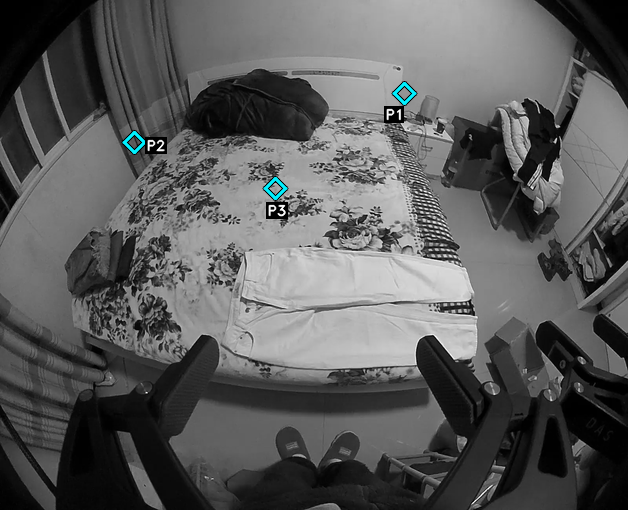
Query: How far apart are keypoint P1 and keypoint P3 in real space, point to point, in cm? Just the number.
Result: 153.7
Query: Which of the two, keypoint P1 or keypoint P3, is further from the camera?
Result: keypoint P1
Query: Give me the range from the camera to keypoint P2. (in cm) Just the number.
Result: 114.0
